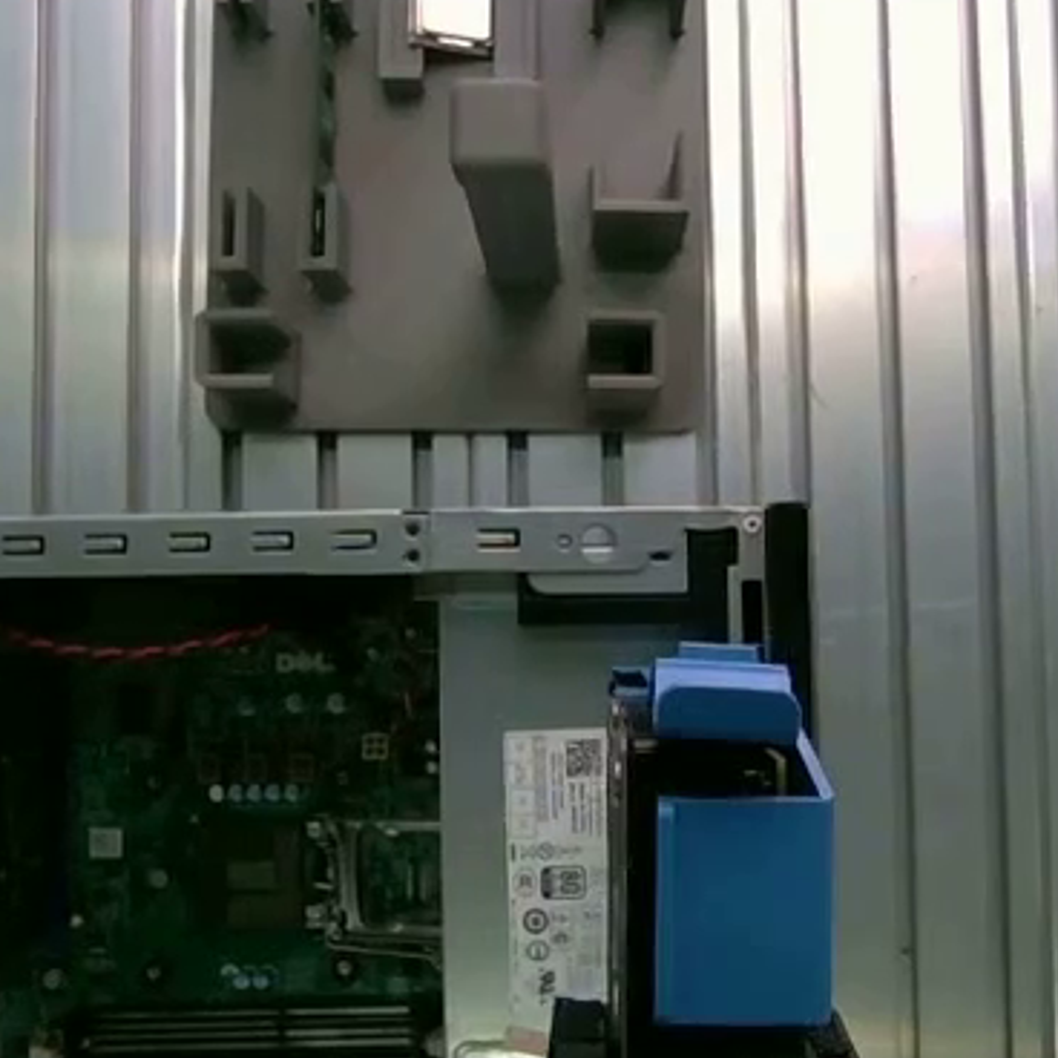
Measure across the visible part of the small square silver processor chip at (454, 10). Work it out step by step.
Real span ≈ 3.2 cm
Edges: (412, 10), (490, 10)
Span in pixels = 490 − 412 = 78 px
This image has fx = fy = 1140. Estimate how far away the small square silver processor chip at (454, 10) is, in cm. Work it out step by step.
Depth = focal length × real span / span in pixels = 1140 × 3.2 / 78 = 46.8 cm
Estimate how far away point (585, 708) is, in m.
0.315
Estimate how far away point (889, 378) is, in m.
0.481
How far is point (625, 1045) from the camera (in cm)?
13.3
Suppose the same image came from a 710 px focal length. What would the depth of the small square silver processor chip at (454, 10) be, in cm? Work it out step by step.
Depth = focal length × real span / span in pixels = 710 × 3.2 / 78 = 29.1 cm
